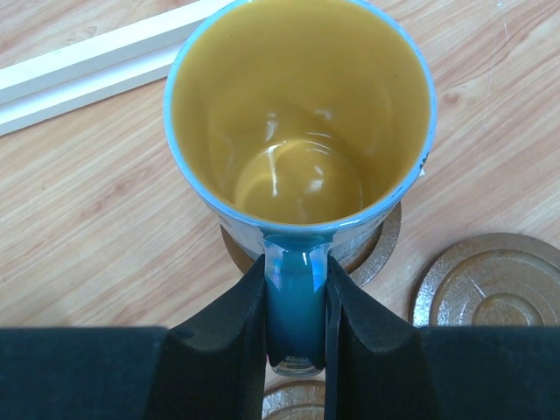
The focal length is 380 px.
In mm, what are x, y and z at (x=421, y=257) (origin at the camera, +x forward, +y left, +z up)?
(225, -86, -29)

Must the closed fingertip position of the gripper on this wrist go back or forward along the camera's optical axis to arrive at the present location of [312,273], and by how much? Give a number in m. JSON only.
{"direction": "back", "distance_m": 0.035}

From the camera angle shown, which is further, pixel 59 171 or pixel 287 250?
pixel 59 171

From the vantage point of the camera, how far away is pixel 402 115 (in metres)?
0.129

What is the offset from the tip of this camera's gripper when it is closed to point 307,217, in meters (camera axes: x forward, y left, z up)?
(0.017, -0.004, 0.017)

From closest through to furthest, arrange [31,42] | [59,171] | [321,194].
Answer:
[321,194]
[59,171]
[31,42]

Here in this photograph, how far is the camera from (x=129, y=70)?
25.0cm

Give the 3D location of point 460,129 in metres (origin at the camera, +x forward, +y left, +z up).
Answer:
(0.241, -0.119, 0.053)

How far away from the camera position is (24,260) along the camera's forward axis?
24.8 centimetres

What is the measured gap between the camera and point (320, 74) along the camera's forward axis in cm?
14.8

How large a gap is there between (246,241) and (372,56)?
0.260 feet

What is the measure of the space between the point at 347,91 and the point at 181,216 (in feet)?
0.461

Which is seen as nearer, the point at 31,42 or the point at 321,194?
the point at 321,194

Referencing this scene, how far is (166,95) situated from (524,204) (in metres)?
0.220

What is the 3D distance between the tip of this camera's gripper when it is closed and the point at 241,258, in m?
0.082

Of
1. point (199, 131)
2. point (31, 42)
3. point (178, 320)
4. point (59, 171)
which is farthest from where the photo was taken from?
point (31, 42)

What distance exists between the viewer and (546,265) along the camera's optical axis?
8.15 inches

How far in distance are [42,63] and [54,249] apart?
11.2 centimetres

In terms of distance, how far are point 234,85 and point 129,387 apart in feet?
0.413

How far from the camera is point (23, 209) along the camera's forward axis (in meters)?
0.255

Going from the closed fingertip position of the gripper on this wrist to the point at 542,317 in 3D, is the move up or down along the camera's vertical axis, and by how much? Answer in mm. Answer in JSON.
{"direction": "down", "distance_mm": 41}

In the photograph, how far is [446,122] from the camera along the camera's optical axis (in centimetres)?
24.3

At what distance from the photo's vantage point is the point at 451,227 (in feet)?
0.747

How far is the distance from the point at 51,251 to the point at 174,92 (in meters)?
0.184

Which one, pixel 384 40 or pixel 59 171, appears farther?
pixel 59 171

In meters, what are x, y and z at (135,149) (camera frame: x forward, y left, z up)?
(0.258, 0.096, 0.041)

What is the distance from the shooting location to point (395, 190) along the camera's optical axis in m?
0.107
